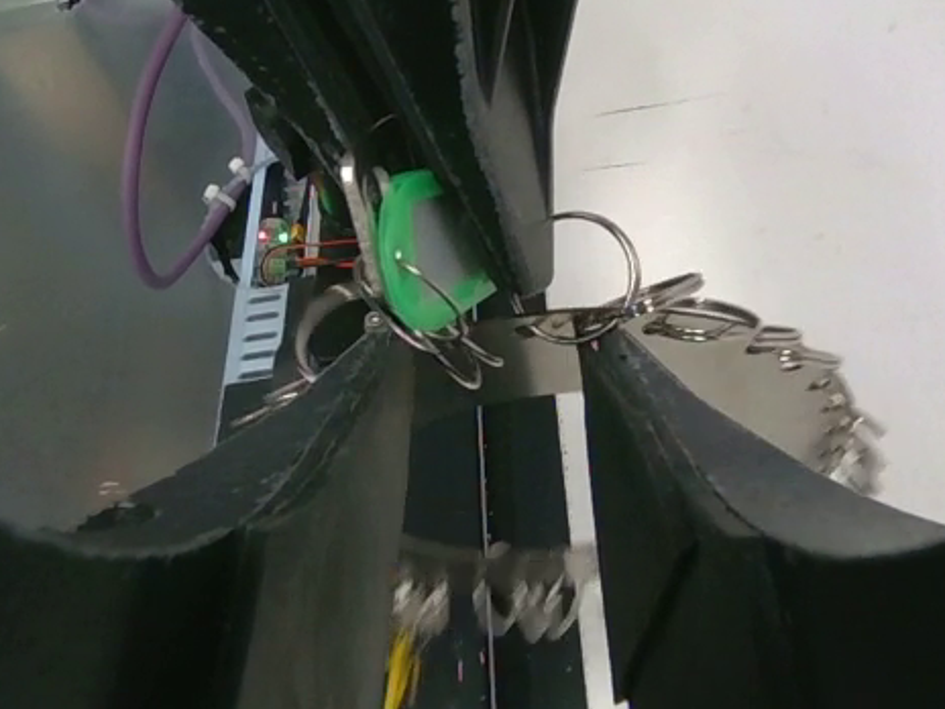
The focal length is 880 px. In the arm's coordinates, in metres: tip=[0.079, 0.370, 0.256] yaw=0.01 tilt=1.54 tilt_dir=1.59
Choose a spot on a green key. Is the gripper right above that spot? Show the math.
Green key: at (420, 243)
Spot straight below the gripper: (496, 348)
Offset right in the picture ≈ -0.005 m
Offset up in the picture ≈ -0.002 m
Picture right, in the arm's axes = (cos(yaw), sin(yaw)) = (cos(0.01), sin(0.01)) = (1.000, 0.010)
Picture up, in the arm's axes = (-sin(yaw), cos(yaw)) = (-0.010, 1.000)
Move = offset right × picture right + offset up × picture up = -0.005 × (1.000, 0.010) + (-0.002) × (-0.010, 1.000) = (-0.005, -0.002) m
New position = tip + move = (0.079, 0.370) + (-0.005, -0.002) = (0.074, 0.368) m
Distance to move = √((-0.005)² + (-0.002)²) = 0.005 m
Lined up (within 0.02 m)? 0.005 < 0.02, so yes
